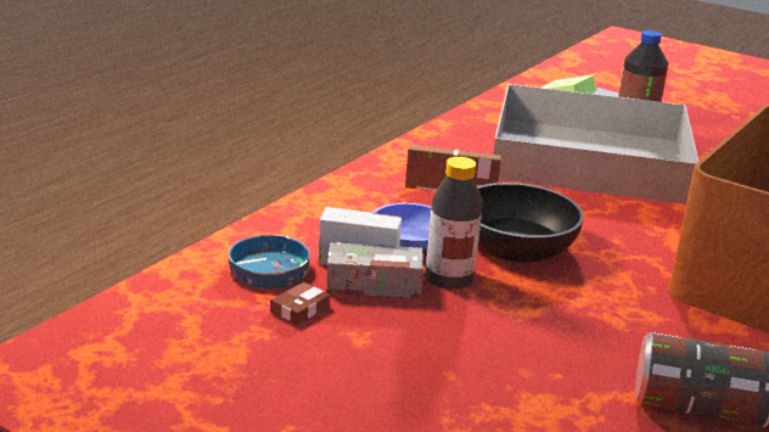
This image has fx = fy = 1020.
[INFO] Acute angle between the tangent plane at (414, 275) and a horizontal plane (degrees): 89
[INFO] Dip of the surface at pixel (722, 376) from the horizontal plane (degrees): 50
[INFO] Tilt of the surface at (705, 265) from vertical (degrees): 0
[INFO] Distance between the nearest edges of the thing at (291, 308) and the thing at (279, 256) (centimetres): 2
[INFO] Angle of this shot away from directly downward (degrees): 64
